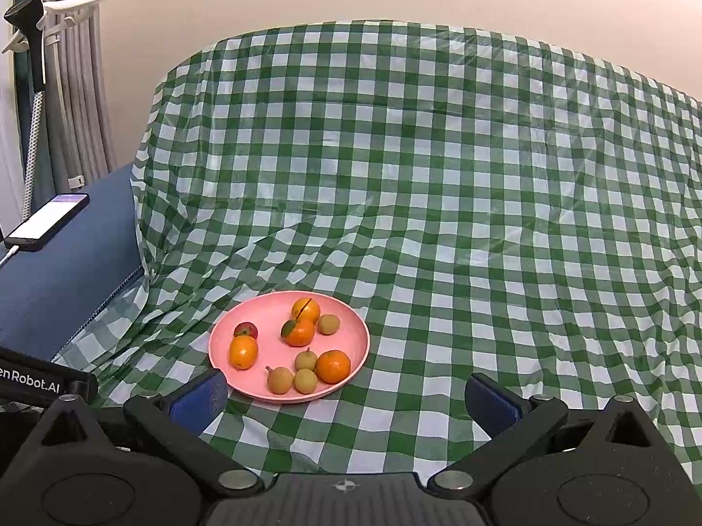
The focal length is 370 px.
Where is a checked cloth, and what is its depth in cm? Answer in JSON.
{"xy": [523, 212], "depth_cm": 61.5}
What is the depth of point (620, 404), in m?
0.072
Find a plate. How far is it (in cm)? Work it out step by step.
Position in the image: (267, 311)
Edges: (208, 350), (369, 343)
Span in the image = √((369 − 208)² + (350 − 343)²) = 161 px
Real span ≈ 19.7 cm
Distance from the camera = focal length × real span / span in the image = 370 × 19.7 / 161 = 45.3 cm
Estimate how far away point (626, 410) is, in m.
0.068
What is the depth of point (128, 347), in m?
0.421
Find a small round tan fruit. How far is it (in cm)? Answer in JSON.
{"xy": [305, 380], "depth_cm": 39.0}
